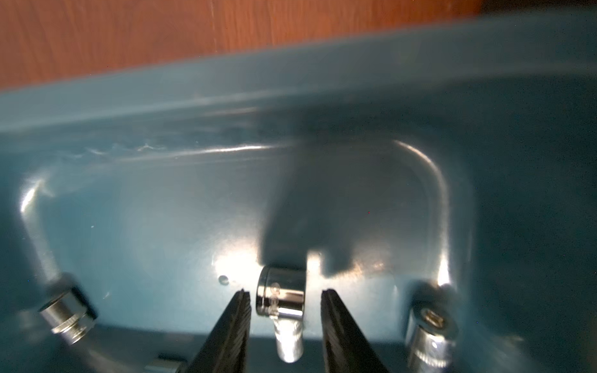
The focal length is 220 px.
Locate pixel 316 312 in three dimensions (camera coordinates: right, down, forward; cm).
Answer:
(0.9, 6.1, 11.5)

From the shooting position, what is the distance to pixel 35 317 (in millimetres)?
122

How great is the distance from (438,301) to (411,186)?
0.055m

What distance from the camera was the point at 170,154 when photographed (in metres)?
0.097

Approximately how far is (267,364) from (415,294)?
0.091 meters

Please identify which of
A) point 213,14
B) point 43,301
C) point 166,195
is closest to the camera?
point 213,14

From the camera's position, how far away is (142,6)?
8.2cm

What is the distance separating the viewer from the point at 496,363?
86mm

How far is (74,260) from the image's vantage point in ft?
0.390

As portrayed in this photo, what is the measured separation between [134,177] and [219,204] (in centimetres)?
4.4

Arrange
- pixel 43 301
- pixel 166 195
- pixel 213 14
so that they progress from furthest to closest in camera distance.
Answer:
pixel 43 301, pixel 166 195, pixel 213 14

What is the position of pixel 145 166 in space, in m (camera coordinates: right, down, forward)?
(-0.073, -0.009, 0.100)

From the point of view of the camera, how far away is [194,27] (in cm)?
8.2

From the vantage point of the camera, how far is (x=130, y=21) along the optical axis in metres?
0.084

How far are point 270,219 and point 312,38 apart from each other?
72 millimetres

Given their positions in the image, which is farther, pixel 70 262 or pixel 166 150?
pixel 70 262

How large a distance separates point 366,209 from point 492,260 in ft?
0.156

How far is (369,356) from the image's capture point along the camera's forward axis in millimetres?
63

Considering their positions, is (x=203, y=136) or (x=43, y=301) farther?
(x=43, y=301)

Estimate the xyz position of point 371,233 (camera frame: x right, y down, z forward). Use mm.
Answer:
(33, 20, 100)

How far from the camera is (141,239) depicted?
0.111m

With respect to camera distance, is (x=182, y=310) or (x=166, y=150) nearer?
(x=166, y=150)
